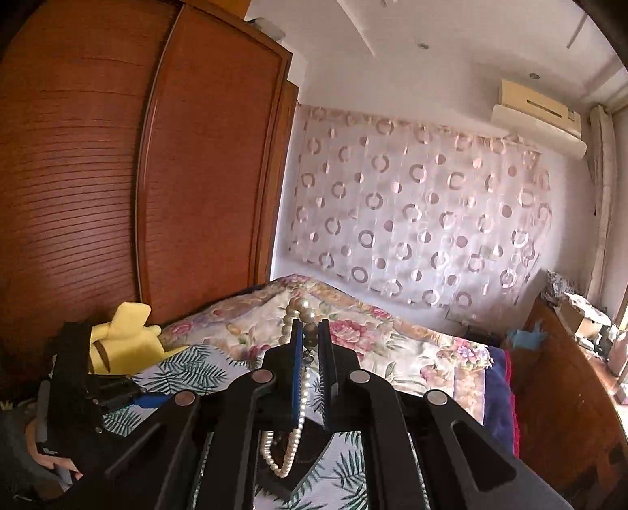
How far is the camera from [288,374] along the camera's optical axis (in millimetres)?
85

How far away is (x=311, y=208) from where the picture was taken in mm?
2263

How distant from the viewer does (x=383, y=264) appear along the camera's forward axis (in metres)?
2.048

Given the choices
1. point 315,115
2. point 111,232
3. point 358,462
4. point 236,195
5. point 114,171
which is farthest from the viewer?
point 315,115

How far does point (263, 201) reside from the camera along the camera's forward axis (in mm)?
1368

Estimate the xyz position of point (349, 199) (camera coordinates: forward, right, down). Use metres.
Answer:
(2.082, 0.306, -0.478)

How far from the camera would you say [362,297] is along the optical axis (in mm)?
2179

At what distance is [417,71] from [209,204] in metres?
1.991

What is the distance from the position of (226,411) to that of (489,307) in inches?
85.42

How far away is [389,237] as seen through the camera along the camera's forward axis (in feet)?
6.505

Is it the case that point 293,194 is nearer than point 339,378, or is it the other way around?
point 339,378

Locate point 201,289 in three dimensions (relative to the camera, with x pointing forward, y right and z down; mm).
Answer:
(1139, -553, 166)

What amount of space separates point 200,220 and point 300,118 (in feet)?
5.429

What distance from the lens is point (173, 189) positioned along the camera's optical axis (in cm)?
85.2

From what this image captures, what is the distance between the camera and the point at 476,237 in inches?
64.49

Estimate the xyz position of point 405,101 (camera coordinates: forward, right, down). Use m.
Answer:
(1.700, 0.763, -1.291)

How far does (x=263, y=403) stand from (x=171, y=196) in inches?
39.31

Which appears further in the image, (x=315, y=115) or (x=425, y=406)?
(x=315, y=115)

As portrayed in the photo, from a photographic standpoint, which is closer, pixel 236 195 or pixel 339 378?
pixel 339 378

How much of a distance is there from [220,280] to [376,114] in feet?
5.833

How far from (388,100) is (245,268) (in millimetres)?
1775

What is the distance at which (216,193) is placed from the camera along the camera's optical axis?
3.507ft

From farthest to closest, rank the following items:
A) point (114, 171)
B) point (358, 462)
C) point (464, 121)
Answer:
point (464, 121)
point (114, 171)
point (358, 462)
